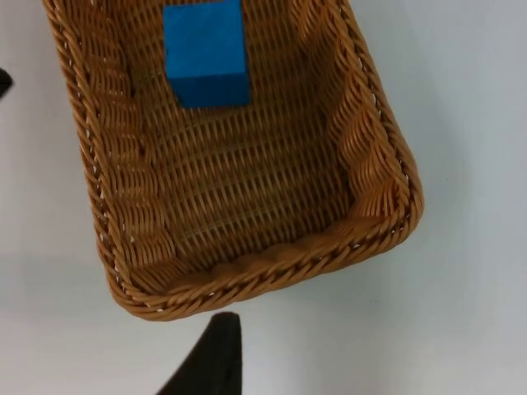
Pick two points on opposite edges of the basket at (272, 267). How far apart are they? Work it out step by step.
True size ≈ 19.1 cm
Edge pixels: (83, 165), (386, 98)
Size in pixels = √((386 - 83)² + (165 - 98)²) = 310 px
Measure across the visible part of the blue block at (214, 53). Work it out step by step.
True size ≈ 5.0 cm
Edge pixels: (165, 59), (244, 51)
Size in pixels = √((244 - 165)² + (59 - 51)²) = 79 px
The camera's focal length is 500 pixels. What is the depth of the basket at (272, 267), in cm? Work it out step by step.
Distance from the camera = focal length · true size / size in pixels = 500 · 19.1 / 310 = 30.8 cm
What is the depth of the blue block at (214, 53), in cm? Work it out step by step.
Distance from the camera = focal length · true size / size in pixels = 500 · 5.0 / 79 = 31.6 cm
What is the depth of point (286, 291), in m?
0.35
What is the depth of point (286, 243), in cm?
34.0
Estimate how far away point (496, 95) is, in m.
0.37
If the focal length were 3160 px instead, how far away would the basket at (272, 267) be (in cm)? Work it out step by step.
Distance from the camera = focal length · true size / size in pixels = 3160 · 19.1 / 310 = 194.7 cm
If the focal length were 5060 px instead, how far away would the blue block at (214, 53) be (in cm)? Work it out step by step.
Distance from the camera = focal length · true size / size in pixels = 5060 · 5.0 / 79 = 320.3 cm
